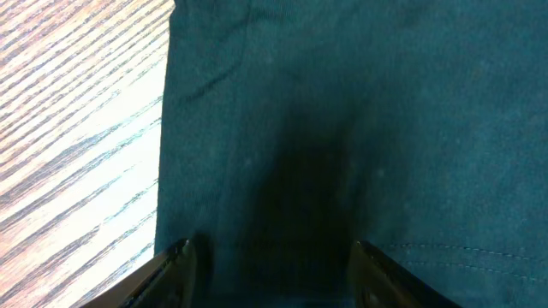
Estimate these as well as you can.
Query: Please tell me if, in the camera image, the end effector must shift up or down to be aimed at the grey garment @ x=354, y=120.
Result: Up.
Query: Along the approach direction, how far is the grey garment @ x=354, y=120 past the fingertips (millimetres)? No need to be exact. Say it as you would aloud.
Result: Thirty-one millimetres.
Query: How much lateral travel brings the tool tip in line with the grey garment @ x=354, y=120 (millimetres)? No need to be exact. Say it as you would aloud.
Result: Right by thirty-two millimetres.
